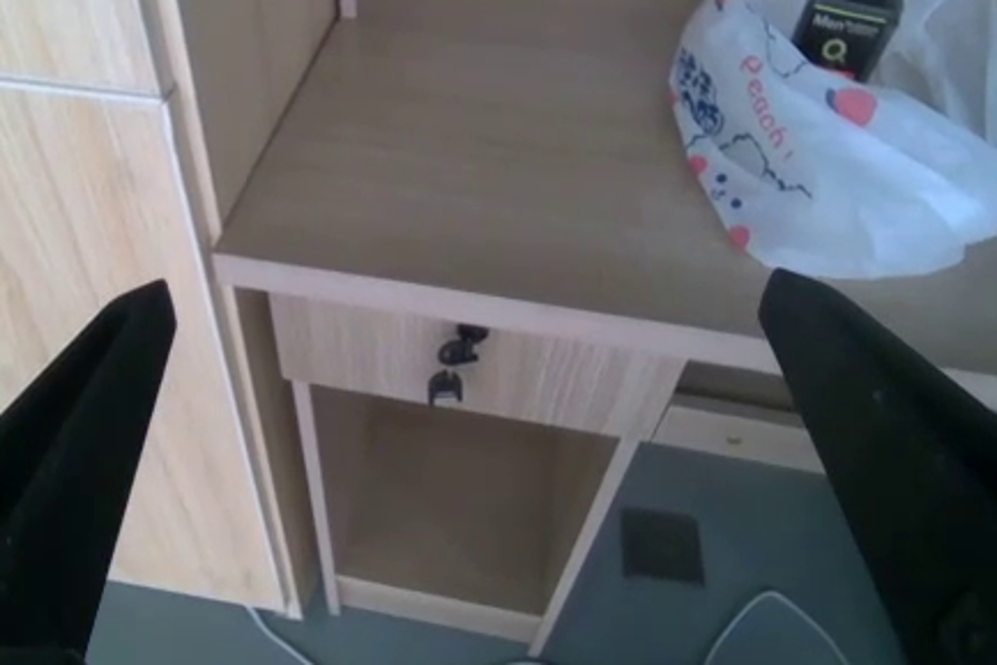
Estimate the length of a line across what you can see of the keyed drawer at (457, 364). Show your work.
True span ≈ 27.2 cm
Endpoints: (277, 334), (666, 400)
Span in pixels = √((666 − 277)² + (400 − 334)²) = 395 px
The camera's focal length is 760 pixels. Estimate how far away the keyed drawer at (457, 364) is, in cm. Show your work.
Depth = focal length × true span ÷ span in pixels = 760 × 27.2 ÷ 395 = 52.3 cm
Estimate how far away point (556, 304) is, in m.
0.451
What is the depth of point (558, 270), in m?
0.470
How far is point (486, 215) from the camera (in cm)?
50.0
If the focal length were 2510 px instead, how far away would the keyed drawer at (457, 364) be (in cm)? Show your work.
Depth = focal length × true span ÷ span in pixels = 2510 × 27.2 ÷ 395 = 172.8 cm
